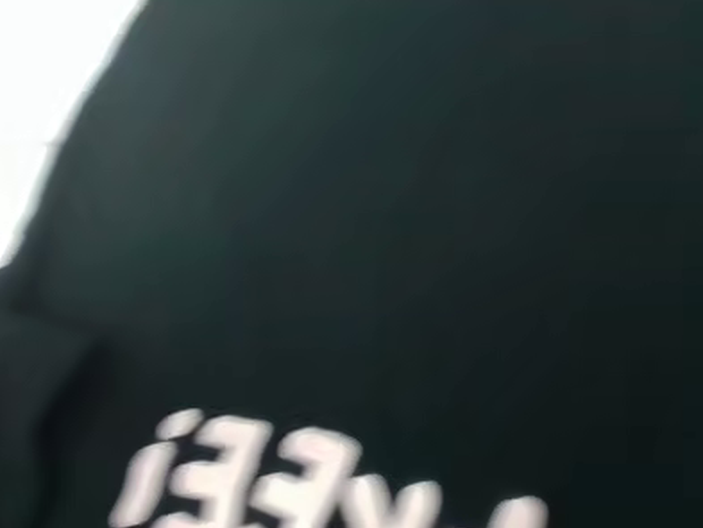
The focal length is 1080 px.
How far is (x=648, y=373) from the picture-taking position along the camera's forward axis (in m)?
0.33

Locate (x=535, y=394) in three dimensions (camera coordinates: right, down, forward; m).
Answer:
(0.059, 0.042, 0.347)

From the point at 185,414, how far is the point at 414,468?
0.11 metres

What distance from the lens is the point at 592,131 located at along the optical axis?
39.9 cm

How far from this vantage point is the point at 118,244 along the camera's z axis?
51.5 centimetres

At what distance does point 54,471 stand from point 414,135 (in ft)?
0.67

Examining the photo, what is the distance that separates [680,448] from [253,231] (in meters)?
0.22

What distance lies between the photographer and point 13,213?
1.932ft

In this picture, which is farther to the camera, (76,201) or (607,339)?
(76,201)

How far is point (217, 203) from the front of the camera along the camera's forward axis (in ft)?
1.62

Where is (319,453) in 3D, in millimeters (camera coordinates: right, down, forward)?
(-11, 67, 380)

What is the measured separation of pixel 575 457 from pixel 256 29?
1.030ft

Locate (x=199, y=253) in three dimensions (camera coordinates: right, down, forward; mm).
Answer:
(-67, -5, 480)

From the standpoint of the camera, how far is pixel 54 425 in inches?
18.33

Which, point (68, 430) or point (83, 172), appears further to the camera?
point (83, 172)

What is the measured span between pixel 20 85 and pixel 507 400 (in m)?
0.43

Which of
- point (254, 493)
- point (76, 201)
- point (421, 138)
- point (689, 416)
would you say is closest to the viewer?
point (689, 416)

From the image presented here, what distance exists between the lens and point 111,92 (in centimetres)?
60.2

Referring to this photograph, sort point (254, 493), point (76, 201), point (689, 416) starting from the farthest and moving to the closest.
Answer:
point (76, 201) → point (254, 493) → point (689, 416)

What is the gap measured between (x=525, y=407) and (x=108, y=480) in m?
0.18

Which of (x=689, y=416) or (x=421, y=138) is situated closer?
(x=689, y=416)

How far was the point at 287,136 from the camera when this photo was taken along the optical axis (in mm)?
495

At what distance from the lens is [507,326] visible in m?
0.37
